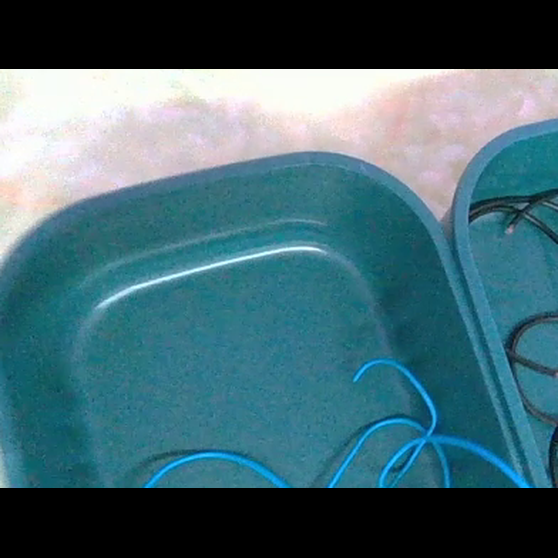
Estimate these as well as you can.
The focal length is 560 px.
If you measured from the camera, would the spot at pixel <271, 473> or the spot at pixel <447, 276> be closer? The spot at pixel <447, 276>
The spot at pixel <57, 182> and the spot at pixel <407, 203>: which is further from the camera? The spot at pixel <57, 182>
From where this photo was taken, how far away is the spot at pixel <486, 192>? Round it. Roughly 0.26 m
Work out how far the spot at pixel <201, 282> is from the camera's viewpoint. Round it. Roughly 0.25 m
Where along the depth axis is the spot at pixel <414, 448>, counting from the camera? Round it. Roughly 0.24 m
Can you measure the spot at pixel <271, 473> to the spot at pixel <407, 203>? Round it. Roughly 0.12 m
